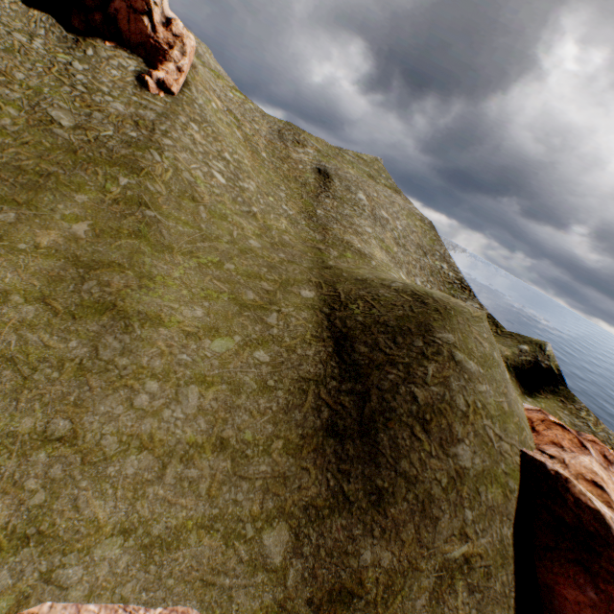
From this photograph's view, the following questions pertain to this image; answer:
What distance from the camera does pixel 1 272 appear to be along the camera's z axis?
1461cm

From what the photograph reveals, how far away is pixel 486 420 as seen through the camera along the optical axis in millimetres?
18766

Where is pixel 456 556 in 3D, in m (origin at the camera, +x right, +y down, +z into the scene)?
(7.33, 12.27, 15.08)

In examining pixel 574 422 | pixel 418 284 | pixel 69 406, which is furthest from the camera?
pixel 418 284

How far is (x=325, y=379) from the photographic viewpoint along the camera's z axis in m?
18.3

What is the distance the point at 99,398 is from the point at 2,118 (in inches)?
840

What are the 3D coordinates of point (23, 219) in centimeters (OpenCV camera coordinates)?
(-1550, -480, 1678)

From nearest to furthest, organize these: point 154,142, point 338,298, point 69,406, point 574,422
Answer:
1. point 69,406
2. point 338,298
3. point 154,142
4. point 574,422

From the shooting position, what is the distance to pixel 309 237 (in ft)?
109

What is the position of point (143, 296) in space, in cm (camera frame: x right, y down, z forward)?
(-918, -57, 1723)

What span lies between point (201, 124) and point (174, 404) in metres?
29.6

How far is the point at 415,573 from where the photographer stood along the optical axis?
14086mm

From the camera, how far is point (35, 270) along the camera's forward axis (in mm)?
15469

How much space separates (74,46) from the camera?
2795 cm

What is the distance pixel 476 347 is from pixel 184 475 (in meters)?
19.4

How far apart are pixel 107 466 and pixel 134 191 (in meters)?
17.8

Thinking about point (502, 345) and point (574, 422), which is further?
point (502, 345)

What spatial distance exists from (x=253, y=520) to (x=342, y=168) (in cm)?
5312

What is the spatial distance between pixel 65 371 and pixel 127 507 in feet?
20.9

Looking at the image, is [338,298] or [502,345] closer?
[338,298]

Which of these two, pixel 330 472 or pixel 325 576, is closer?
pixel 325 576

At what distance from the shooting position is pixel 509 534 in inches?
667

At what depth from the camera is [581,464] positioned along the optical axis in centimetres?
1983
